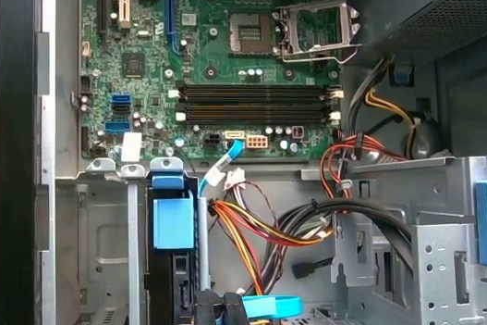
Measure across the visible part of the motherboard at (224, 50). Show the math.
Physical size ~ 23.7 cm
Endpoints: (80, 50), (337, 50)
Apparent size = 337 - 80 = 257 px
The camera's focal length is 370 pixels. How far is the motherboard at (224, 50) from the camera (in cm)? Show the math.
Depth = focal length * physical size / apparent size = 370 * 23.7 / 257 = 34.1 cm
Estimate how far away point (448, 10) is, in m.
0.256
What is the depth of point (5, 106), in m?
0.174
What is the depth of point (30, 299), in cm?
17.0
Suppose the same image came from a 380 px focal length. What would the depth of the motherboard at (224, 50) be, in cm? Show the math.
Depth = focal length * physical size / apparent size = 380 * 23.7 / 257 = 35.0 cm
